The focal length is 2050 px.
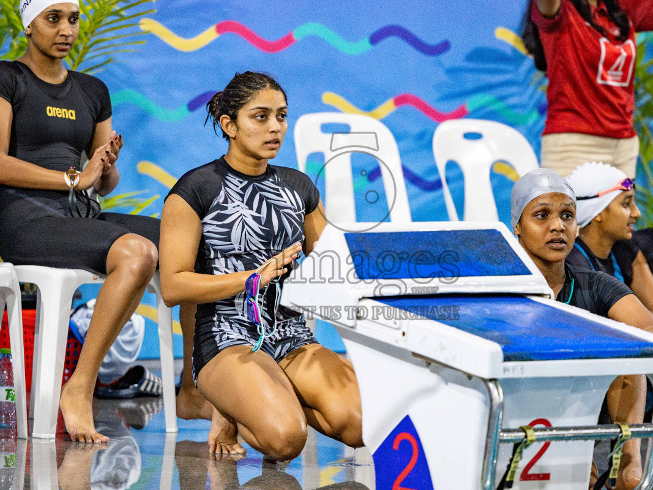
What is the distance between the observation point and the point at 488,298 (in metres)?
5.04

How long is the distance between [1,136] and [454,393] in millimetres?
3722

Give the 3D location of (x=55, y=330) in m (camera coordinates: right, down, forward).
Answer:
(-0.96, 0.30, 7.28)

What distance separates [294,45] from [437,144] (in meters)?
2.52

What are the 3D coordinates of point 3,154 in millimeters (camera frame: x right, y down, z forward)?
(-1217, -341, 7756)

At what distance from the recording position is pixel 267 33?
12.2 metres

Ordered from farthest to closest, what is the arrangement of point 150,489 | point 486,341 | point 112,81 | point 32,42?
point 112,81
point 32,42
point 150,489
point 486,341

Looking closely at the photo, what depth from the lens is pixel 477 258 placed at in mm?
5104

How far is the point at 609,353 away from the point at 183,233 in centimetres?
240

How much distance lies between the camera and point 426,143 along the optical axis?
43.0 ft

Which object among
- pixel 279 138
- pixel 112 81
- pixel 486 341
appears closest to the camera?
pixel 486 341

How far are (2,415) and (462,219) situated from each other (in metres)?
5.11

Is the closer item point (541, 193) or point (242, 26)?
point (541, 193)

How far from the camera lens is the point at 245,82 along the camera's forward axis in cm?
677

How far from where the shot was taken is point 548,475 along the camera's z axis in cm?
461

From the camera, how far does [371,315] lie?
4786 mm

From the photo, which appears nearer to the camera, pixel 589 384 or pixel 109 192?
pixel 589 384

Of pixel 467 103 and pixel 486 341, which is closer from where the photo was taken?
pixel 486 341

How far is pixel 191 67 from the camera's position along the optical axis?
11.9m

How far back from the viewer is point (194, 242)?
659 centimetres

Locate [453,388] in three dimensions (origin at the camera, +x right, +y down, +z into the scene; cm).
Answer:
(28, 31, 449)

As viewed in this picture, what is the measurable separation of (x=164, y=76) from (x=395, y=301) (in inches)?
279

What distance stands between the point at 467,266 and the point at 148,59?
685 cm
